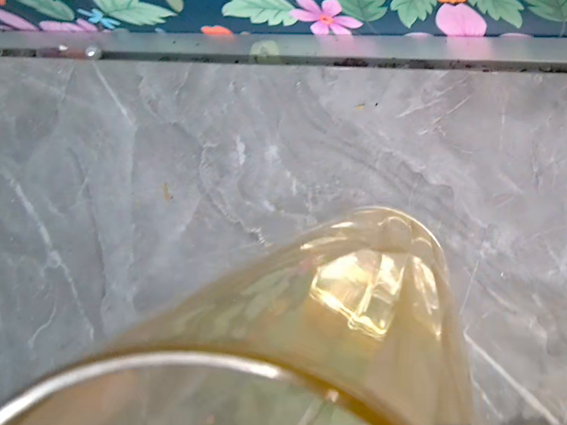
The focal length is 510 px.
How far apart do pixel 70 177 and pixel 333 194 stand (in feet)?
0.91

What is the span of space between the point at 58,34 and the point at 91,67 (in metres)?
0.10

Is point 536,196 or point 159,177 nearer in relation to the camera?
point 536,196

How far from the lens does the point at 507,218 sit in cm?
33.7

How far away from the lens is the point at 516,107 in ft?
1.14

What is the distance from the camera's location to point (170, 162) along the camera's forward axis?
1.688ft

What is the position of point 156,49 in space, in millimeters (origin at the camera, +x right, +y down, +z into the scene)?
(-119, -158, 585)

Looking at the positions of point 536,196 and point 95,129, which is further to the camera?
point 95,129

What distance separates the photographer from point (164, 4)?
526 millimetres

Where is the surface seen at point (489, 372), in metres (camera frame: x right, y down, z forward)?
(0.136, 0.103, 0.325)

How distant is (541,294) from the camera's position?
0.32 m

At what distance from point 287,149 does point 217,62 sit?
14.5 cm

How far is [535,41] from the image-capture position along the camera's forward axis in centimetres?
36.5

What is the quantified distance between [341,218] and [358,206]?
17 mm

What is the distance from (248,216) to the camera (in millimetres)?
458

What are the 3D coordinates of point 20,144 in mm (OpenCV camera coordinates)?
(-240, -67, 620)

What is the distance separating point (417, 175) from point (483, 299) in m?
0.10

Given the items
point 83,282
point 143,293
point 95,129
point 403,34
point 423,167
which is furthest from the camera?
point 95,129

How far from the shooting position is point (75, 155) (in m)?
0.58

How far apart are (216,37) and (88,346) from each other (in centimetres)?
28.2

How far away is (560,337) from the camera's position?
30.3cm

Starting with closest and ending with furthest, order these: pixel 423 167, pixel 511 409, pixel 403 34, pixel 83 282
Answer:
pixel 511 409, pixel 423 167, pixel 403 34, pixel 83 282
